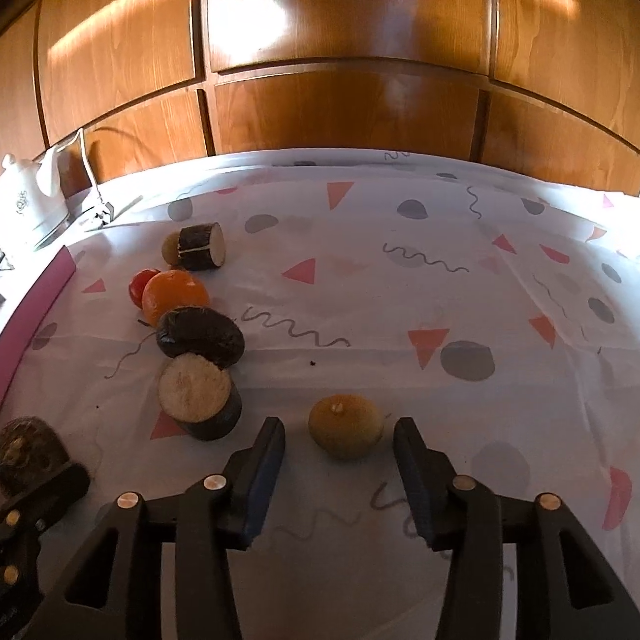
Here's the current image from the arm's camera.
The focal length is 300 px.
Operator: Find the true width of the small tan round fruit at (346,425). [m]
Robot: 0.03 m
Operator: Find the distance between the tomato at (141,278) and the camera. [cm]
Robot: 17 cm
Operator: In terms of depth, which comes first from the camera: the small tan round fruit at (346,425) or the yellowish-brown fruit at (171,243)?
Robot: the small tan round fruit
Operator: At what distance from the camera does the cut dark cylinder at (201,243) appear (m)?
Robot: 0.19 m
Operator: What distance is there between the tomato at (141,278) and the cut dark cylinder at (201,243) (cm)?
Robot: 5 cm
